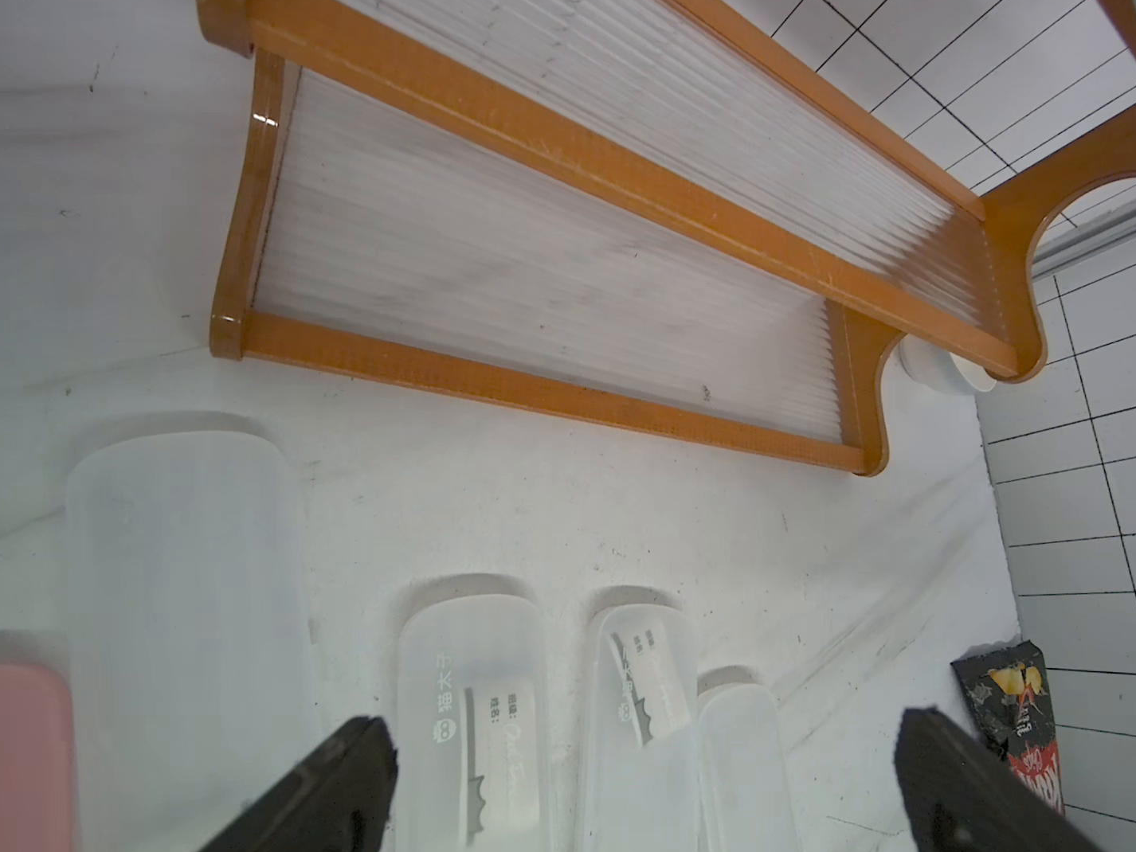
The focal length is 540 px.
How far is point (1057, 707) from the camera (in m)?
0.636
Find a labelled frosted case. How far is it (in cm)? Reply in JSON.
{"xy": [637, 804], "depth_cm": 32.0}
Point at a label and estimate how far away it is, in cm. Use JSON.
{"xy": [653, 705], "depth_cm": 33.6}
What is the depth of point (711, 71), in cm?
27.8
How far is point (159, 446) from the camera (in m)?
0.234
